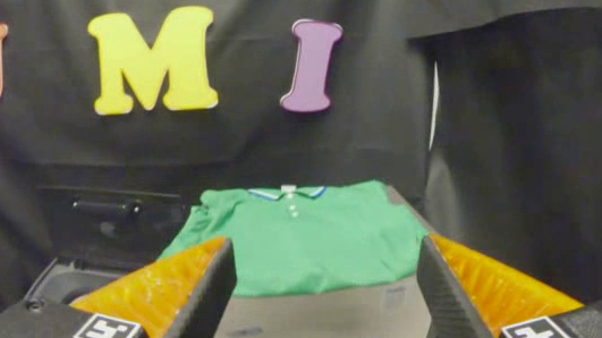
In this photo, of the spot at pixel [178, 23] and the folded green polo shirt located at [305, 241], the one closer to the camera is the folded green polo shirt located at [305, 241].
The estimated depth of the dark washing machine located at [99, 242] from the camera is 72 centimeters.
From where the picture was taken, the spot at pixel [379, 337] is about 48 centimeters away.
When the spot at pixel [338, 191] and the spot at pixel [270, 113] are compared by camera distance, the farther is the spot at pixel [270, 113].
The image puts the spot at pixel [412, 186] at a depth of 104 centimeters.
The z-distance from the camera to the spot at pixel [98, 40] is 84 centimeters.
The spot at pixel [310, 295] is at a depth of 44 centimeters.
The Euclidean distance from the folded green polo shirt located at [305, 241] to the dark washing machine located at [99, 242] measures 50 centimeters.
